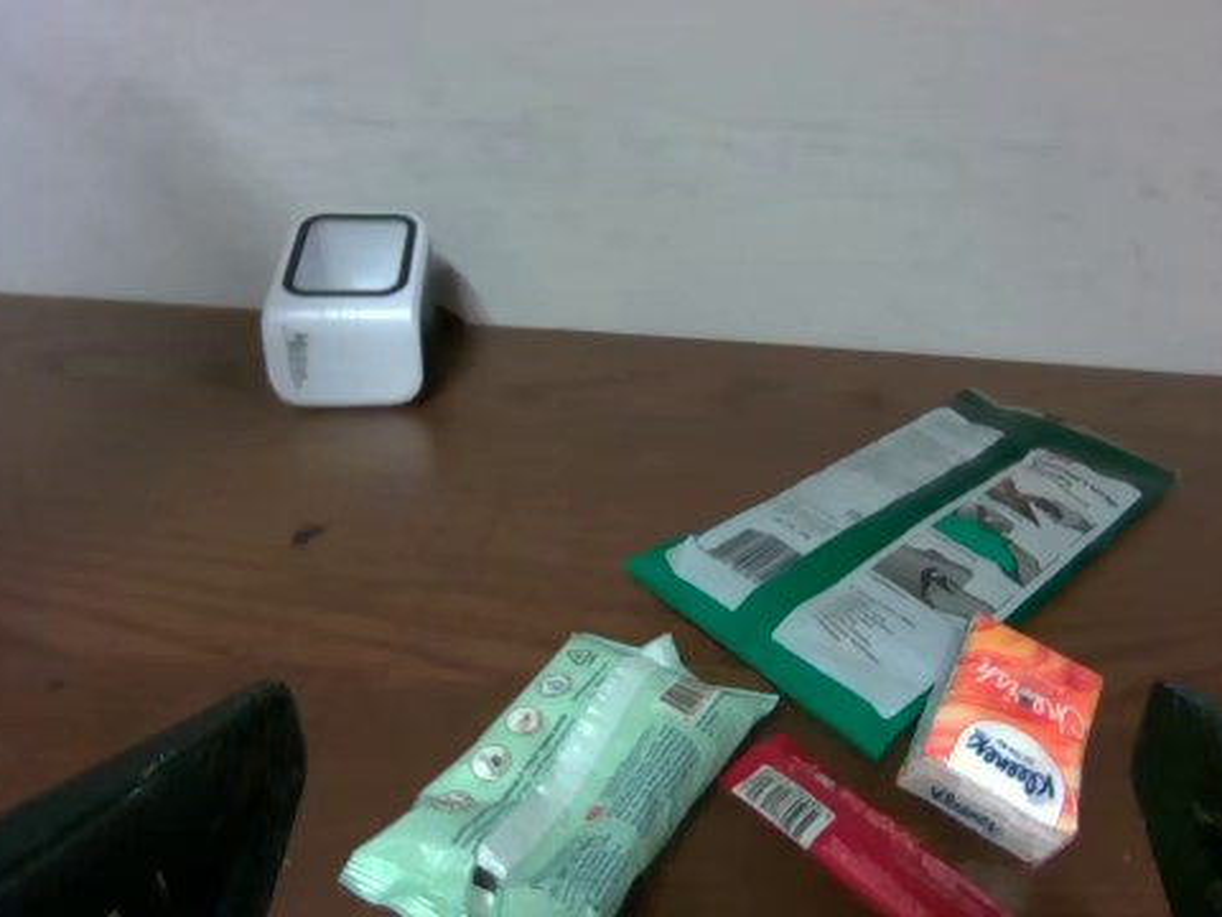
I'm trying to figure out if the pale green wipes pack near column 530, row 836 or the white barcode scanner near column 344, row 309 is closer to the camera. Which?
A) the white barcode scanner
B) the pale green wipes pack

B

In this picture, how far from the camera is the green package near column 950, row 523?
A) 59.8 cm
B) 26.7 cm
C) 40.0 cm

C

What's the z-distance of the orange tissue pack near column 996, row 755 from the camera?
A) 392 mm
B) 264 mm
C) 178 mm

B

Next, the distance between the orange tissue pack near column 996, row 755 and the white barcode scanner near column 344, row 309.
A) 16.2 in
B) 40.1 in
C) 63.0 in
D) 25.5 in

A

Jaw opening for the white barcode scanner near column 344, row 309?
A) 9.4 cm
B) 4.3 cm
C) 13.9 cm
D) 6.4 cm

A

